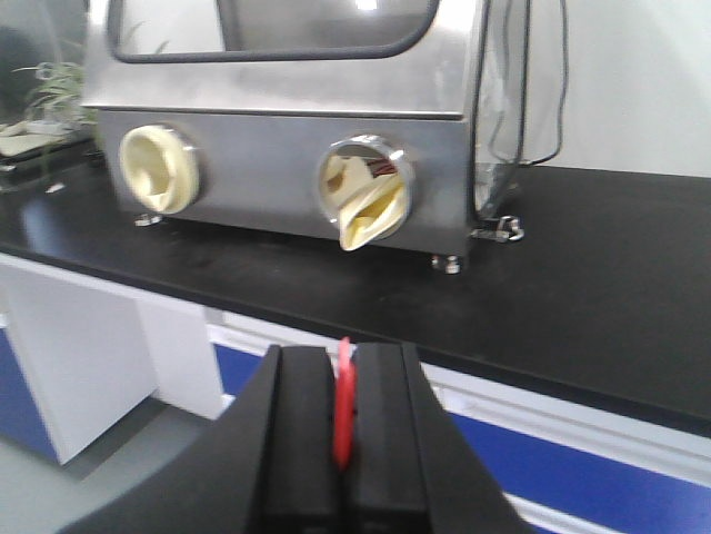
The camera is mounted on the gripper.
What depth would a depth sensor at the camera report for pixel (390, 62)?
0.701 m
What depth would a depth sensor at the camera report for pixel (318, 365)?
0.111 m
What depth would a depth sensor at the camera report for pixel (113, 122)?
0.959 m
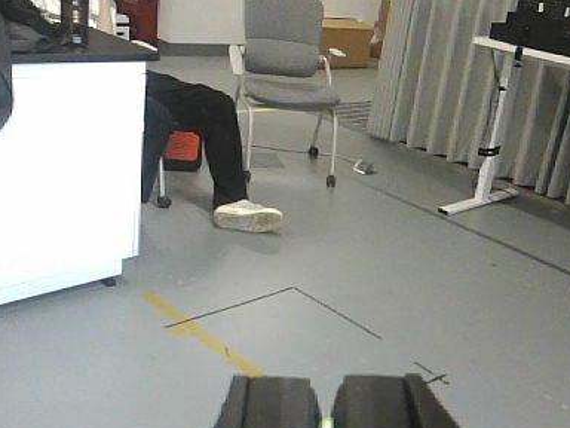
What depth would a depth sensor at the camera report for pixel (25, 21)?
2.035 m
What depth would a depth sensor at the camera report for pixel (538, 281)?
2.909 m
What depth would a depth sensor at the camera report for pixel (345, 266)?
2.819 m
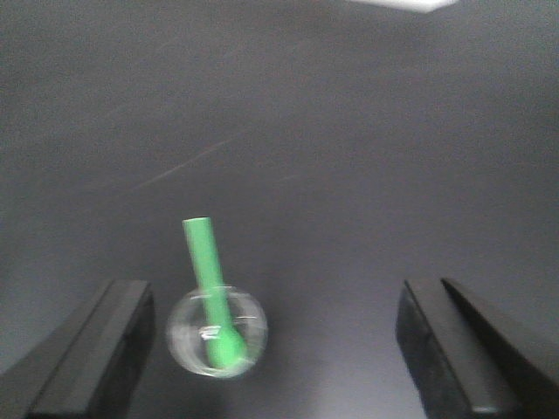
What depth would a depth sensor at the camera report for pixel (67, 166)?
0.364 m
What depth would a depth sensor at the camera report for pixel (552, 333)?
0.304 m
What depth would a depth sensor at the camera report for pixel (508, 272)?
0.325 m
